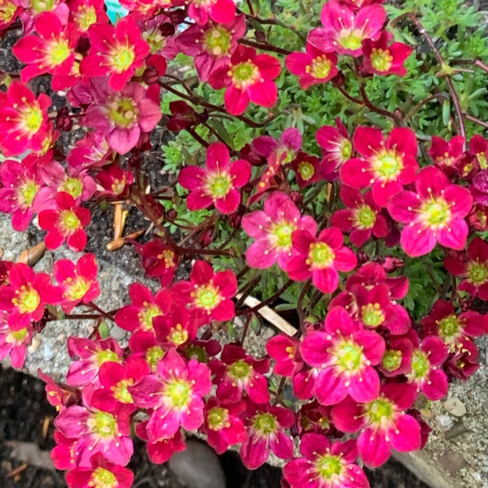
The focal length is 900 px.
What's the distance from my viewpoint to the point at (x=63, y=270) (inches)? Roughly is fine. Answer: 10in
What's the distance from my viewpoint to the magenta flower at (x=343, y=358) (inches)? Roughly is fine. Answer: 8in
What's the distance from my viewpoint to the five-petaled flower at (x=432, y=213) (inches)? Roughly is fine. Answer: 9in
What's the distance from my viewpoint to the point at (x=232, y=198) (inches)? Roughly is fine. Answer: 9in
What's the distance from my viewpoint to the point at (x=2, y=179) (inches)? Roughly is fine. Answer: 10in
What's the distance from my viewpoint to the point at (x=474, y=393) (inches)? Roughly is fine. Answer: 12in
